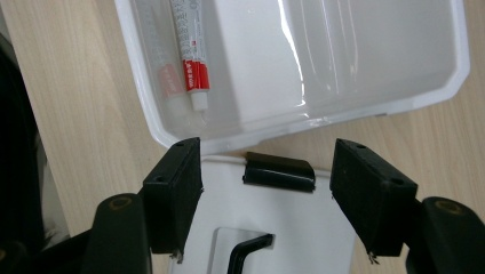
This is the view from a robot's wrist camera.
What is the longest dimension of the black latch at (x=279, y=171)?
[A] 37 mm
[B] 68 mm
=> [B] 68 mm
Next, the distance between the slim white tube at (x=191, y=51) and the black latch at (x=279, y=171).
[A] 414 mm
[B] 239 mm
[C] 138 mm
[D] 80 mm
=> [C] 138 mm
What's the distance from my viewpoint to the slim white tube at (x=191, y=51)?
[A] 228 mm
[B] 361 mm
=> [A] 228 mm
